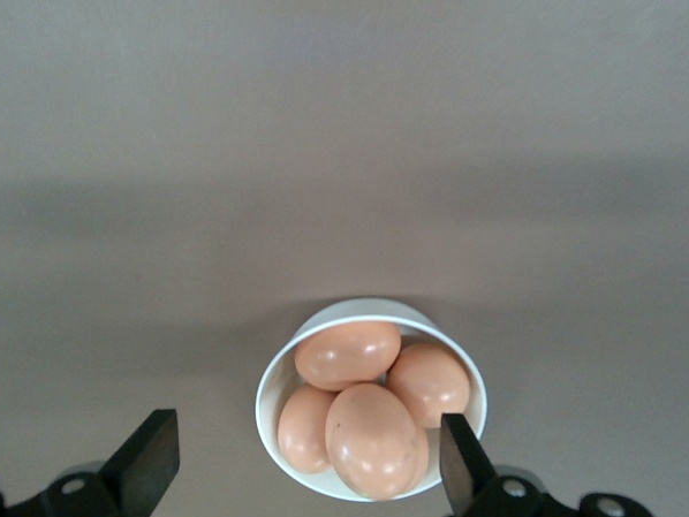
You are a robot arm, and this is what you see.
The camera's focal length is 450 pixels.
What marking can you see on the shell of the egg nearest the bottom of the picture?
It has small pale speckles on its shell.

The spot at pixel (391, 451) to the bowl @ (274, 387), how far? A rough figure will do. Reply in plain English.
Looks like 7 cm.

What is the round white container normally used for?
It is normally used for holding or serving food.

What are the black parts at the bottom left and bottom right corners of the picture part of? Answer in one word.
Gripper

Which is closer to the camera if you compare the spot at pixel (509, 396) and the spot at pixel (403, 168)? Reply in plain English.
The spot at pixel (403, 168) is in front.

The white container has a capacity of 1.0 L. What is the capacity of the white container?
The white container has a capacity of 1.0 L.

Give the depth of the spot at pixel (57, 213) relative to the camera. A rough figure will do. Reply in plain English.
About 24 cm from the camera.

